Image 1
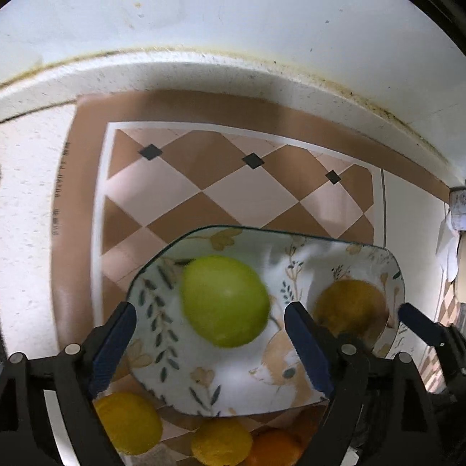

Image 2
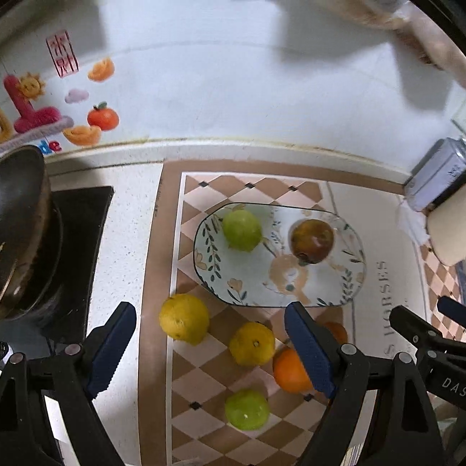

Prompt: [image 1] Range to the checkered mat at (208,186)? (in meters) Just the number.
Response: 0.165

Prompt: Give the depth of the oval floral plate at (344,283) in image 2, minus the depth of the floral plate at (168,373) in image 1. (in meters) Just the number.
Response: 0.145

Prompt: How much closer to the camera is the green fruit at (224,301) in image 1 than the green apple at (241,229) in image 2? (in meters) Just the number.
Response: 0.172

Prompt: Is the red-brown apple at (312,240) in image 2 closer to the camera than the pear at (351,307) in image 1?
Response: nope

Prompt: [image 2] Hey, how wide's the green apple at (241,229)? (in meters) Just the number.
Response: 0.061

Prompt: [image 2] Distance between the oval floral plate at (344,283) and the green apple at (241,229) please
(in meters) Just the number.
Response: 0.189

